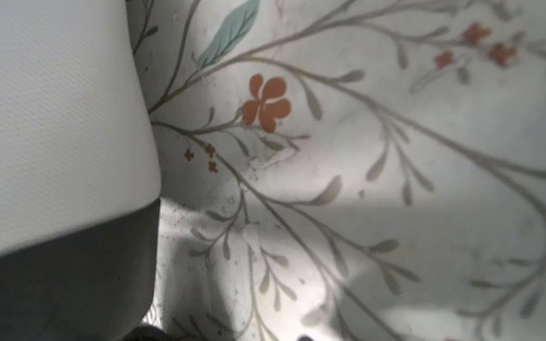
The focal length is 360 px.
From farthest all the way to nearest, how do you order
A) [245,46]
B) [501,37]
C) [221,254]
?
[221,254] > [245,46] > [501,37]

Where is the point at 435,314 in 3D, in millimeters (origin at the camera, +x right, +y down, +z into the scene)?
(36, 30, 93)

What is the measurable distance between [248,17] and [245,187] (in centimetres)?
4.7

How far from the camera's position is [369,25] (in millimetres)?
86

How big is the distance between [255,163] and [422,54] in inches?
1.97

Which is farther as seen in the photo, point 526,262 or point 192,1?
point 192,1

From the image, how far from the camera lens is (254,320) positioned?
122 millimetres

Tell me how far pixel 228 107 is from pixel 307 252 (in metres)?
0.046

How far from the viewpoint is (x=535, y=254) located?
0.266 ft

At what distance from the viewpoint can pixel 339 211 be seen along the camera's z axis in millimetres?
99

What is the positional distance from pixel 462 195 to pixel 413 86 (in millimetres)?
24

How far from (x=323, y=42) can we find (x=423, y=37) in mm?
22

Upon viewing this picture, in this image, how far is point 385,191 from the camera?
0.092m

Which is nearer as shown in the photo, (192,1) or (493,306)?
(493,306)

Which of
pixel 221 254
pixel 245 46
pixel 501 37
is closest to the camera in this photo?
pixel 501 37

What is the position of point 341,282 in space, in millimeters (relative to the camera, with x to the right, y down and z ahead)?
(17, 27, 103)

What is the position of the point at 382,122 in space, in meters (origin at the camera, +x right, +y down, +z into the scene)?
(0.024, -0.011, 0.089)

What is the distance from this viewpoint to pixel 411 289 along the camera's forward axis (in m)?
0.094

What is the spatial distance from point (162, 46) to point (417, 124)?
8.2cm

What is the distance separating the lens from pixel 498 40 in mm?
76

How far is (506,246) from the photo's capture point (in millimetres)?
83

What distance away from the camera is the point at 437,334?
0.307 ft
